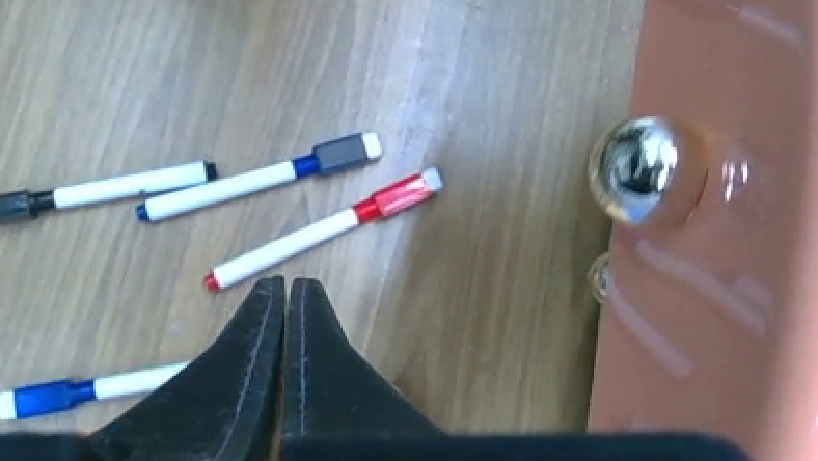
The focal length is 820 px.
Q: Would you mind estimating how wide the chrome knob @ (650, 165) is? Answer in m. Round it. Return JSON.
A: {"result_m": 0.02}
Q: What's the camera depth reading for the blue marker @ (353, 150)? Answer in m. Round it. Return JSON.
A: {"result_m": 0.36}
